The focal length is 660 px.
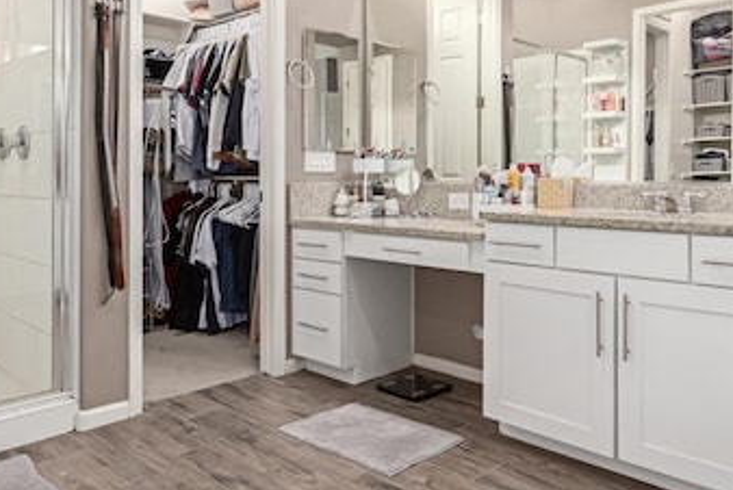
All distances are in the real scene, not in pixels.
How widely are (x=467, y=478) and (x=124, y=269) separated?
156 cm

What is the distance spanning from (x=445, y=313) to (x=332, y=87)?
1352 millimetres

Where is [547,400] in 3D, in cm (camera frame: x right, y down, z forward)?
(65, 55, 247)

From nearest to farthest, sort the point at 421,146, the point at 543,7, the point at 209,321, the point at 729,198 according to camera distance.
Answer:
the point at 729,198
the point at 543,7
the point at 421,146
the point at 209,321

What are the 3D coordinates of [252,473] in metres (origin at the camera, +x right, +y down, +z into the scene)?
(-0.40, 0.78, 2.40)

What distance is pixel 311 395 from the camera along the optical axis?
3214mm

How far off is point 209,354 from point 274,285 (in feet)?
2.46

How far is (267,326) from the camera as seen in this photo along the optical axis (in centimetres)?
348

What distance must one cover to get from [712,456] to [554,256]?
0.76 meters

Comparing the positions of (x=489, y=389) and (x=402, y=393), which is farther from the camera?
(x=402, y=393)

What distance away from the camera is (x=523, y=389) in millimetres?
2539

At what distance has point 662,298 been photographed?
7.03ft

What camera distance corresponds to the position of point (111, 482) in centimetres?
233

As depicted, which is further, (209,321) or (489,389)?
(209,321)

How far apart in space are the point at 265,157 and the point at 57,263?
111 cm

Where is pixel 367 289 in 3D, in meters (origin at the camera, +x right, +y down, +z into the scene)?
(0.00, 0.21, 3.37)

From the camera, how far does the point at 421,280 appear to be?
3626mm

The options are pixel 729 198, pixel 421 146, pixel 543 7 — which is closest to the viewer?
pixel 729 198

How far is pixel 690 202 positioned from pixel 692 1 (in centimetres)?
78

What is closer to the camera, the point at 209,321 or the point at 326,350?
the point at 326,350

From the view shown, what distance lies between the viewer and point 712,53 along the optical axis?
96.9 inches

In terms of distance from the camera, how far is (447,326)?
11.6ft

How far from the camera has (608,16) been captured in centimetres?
274
